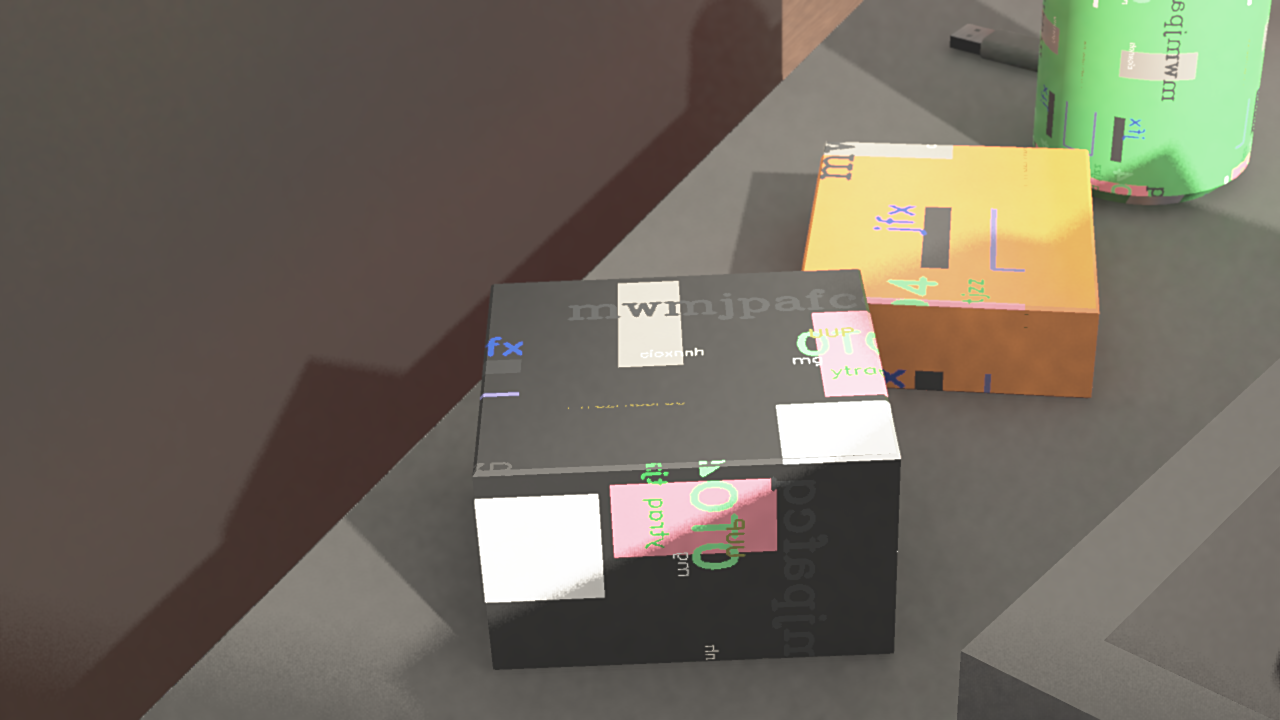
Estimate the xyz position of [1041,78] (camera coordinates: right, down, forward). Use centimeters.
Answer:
(11.7, -8.2, 57.8)

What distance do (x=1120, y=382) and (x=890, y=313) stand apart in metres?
0.06

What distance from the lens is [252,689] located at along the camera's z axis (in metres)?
0.42

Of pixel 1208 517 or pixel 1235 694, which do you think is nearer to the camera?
pixel 1208 517

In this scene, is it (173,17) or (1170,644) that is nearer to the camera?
(1170,644)

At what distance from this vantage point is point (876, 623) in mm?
411

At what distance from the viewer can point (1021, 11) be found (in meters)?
0.70

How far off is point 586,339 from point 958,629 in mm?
100

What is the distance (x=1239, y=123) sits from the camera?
0.56 m

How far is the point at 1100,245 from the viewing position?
556mm

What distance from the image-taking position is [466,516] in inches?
18.23

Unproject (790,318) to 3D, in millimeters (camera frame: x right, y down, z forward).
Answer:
(33, -9, 433)

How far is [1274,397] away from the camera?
0.28 metres

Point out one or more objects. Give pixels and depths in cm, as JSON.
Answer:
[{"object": "plug", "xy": [998, 46], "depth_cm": 65.6}]

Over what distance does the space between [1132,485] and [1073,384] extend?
37 mm

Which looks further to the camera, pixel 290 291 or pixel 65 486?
pixel 290 291

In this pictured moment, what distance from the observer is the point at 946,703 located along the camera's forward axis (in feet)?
1.32
